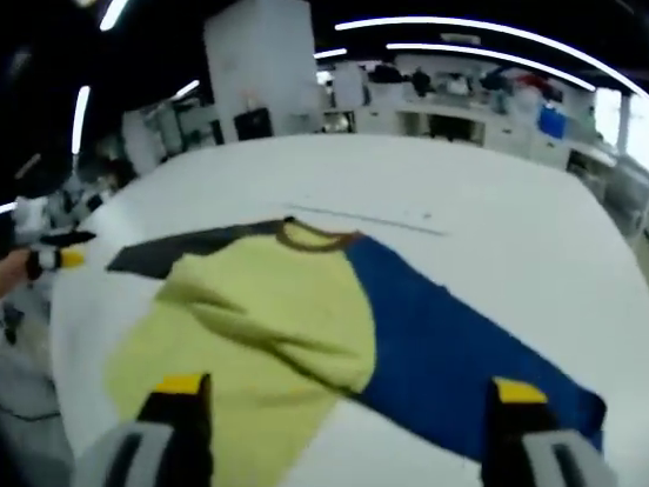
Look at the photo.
[INFO] measured depth of the yellow cloth shirt @ (x=252, y=312): 22.6 cm
[INFO] extra depth of point (x=315, y=235) over the blue sleeve @ (x=449, y=348): 17.0 cm
[INFO] point (x=355, y=74) distance from lens: 195.1 cm
[INFO] viewer distance to point (x=262, y=361): 20.3 cm
